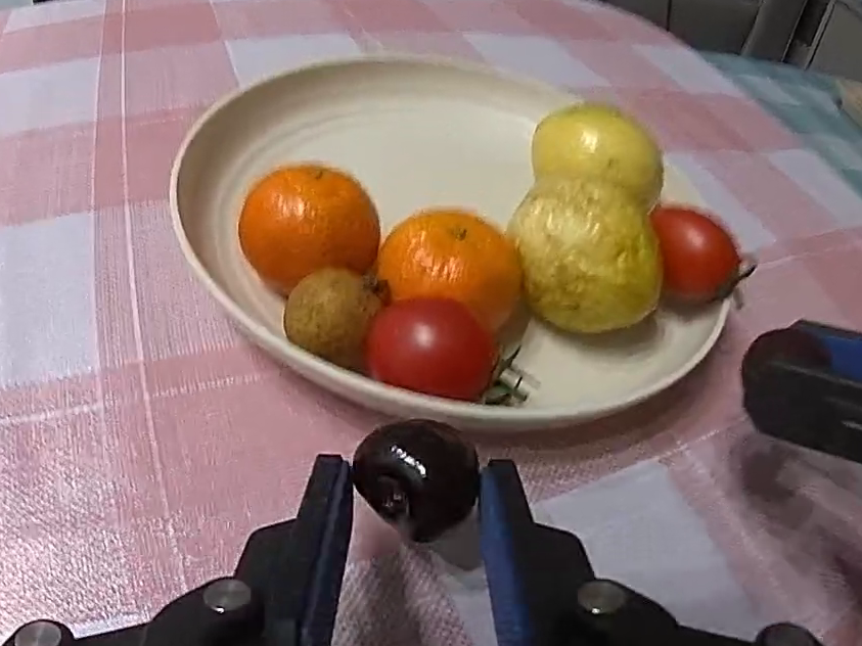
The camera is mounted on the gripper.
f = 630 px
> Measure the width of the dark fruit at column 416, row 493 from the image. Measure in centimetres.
2.5
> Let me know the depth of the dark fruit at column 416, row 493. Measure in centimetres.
11.8
